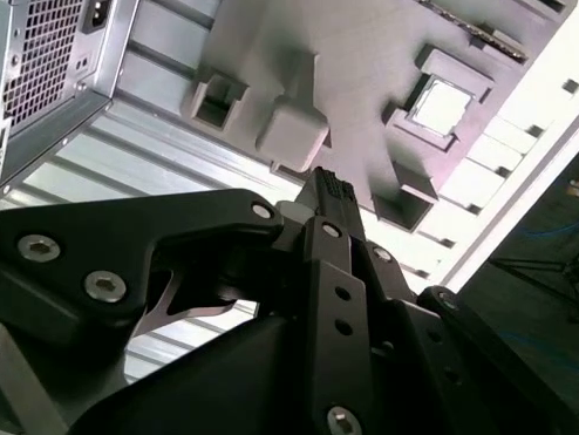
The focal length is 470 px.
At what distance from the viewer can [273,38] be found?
336mm

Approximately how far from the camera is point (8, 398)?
0.246 ft

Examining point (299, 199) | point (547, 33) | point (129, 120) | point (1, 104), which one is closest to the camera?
point (299, 199)

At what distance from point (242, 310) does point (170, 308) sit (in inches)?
14.98

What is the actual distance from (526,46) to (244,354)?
13.40 inches

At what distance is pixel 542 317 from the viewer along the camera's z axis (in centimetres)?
153.9

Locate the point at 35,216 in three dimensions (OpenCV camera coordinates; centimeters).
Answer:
(-4.4, 0.0, 8.0)

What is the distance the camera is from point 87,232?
0.272 feet

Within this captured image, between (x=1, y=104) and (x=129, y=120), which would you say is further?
(x=129, y=120)

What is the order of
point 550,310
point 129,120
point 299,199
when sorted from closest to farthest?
point 299,199
point 129,120
point 550,310

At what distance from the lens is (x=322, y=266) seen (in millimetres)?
101

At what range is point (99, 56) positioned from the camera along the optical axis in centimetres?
33.8

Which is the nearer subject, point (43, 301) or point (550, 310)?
point (43, 301)

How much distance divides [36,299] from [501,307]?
166.0 centimetres

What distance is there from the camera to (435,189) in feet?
1.290

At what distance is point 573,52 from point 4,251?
387 millimetres

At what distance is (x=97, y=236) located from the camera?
0.084 m

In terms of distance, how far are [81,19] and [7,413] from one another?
0.870 ft

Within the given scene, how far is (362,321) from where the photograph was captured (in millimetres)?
90

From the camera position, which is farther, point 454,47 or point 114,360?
point 454,47

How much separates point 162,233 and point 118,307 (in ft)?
0.076

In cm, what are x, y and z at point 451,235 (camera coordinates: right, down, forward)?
(14.8, 1.6, 42.1)

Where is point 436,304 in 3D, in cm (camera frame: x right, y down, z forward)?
(3.8, 2.2, 11.8)
